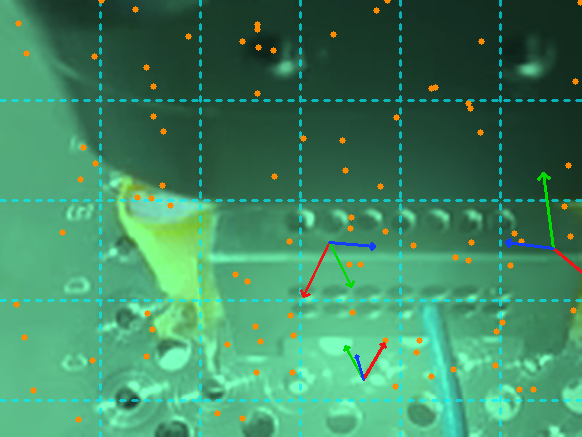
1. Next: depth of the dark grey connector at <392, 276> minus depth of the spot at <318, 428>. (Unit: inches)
-4.5
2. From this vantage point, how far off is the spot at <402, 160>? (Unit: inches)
3.4
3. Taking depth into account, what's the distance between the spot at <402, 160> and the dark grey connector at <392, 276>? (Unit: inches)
1.5
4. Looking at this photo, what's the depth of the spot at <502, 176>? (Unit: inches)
3.4
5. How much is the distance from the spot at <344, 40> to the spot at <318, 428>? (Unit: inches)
6.8
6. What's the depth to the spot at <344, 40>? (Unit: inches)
2.9
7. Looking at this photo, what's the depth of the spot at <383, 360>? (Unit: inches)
9.6
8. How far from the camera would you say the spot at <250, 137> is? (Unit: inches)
3.4
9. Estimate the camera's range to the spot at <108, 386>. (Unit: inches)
9.5
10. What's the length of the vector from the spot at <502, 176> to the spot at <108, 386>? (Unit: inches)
6.8
